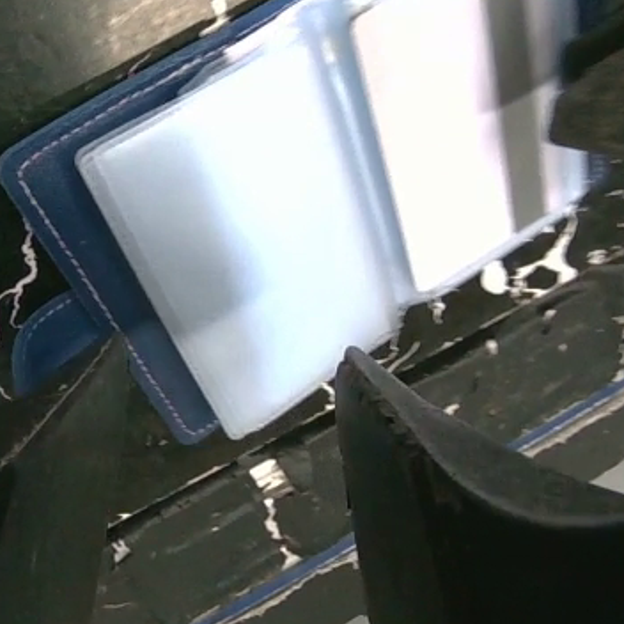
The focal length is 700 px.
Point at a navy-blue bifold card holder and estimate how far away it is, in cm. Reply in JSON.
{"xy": [247, 208], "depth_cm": 16.5}
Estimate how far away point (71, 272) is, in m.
0.165
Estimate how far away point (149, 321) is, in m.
0.175
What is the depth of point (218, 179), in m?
0.159
